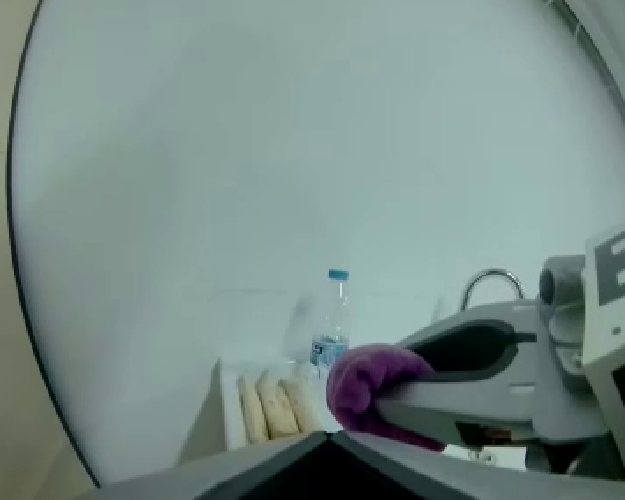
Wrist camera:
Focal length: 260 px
Need to know the nearer one: the spot at (370, 321) or the spot at (256, 83). Answer in JSON. -> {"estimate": "spot at (256, 83)"}
Let me know the depth of the spot at (263, 270). I need it in m. Roughly is fine. Answer in JSON. -> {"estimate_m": 0.45}
Determine the distance from the spot at (370, 321) to the spot at (256, 83). I need it in m. Roughly is fine. Answer in JSON. -> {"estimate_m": 0.50}
How far apart are the spot at (175, 368) and the spot at (106, 166) in real space, point to point in m? Roughly is fine. Answer in JSON. -> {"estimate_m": 0.35}
What depth would a depth sensor at the camera report for the spot at (106, 166) in m? Roughly is fine. Answer in JSON. -> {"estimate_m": 0.36}
From the camera, how far is the spot at (247, 199) in m? Roughly is fine. Answer in JSON. -> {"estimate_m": 0.44}
Report the depth value at the spot at (175, 368). I need it in m. Roughly is fine. Answer in JSON. -> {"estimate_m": 0.39}
Depth reading at the spot at (182, 132) in m? Roughly is fine. Answer in JSON. -> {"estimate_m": 0.40}
